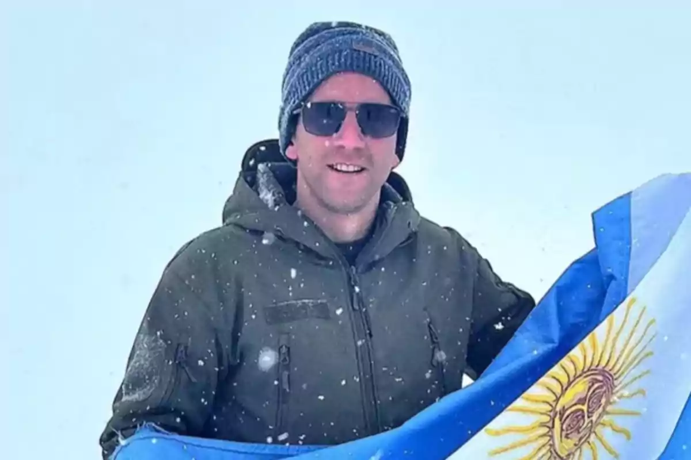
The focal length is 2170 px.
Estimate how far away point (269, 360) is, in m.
2.636
